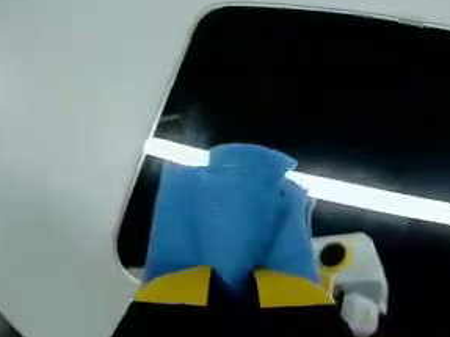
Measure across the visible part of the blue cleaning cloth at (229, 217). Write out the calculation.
Real span ≈ 5.7 cm
Edge pixels: (154, 217), (308, 217)
Apparent span = 308 - 154 = 154 px
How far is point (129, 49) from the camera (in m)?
0.213
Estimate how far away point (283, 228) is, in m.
0.110
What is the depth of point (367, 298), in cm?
10.8
